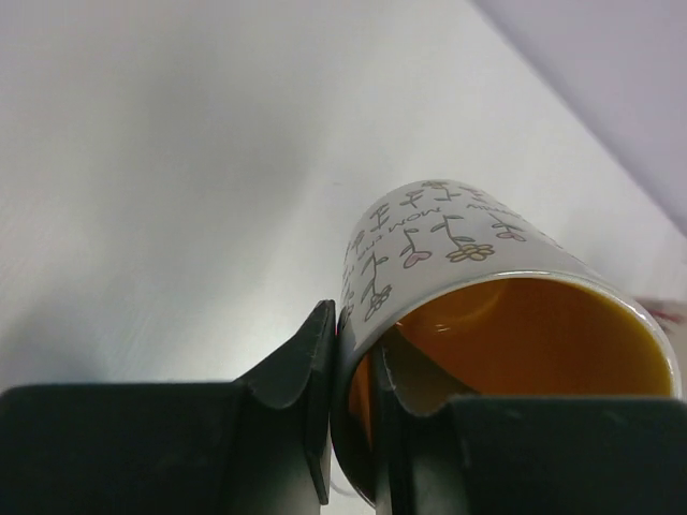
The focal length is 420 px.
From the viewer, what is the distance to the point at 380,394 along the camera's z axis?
0.240 feet

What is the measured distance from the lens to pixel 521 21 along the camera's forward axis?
1.239ft

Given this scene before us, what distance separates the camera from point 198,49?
0.935 ft

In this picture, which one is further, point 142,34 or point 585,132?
point 585,132

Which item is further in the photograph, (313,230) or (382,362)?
(313,230)

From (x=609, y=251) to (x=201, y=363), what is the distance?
0.486 m

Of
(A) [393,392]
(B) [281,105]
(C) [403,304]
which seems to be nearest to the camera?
(A) [393,392]

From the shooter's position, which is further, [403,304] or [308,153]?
[308,153]

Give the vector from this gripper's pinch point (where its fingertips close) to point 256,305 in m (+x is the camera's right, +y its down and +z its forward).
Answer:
(-0.072, 0.017, 0.172)

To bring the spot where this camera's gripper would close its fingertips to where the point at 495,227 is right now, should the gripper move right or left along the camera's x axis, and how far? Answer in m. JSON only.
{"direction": "right", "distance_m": 0.041}

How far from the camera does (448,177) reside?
1.284 feet

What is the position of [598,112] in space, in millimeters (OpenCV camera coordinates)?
(265, -155, 441)

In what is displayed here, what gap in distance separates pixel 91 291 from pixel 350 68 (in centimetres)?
25.2

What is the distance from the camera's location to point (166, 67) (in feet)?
0.910

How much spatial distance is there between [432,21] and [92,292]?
0.347 meters

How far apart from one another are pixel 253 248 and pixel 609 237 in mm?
439

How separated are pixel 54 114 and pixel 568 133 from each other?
1.556ft

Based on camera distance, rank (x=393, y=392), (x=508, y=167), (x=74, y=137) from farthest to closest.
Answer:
1. (x=508, y=167)
2. (x=74, y=137)
3. (x=393, y=392)

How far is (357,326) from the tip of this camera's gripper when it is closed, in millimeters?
44

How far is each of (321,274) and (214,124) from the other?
13.8 cm

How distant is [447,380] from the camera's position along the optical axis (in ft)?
0.263

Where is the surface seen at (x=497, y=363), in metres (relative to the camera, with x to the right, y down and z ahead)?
(0.056, 0.040, 0.157)

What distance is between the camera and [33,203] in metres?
0.252

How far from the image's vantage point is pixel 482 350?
0.532 ft

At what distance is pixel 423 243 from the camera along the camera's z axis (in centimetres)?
11.8

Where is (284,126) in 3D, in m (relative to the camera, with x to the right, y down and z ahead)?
(-0.049, -0.100, 0.317)

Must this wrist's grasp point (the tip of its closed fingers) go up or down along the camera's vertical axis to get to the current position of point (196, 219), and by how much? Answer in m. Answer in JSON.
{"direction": "up", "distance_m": 0.047}
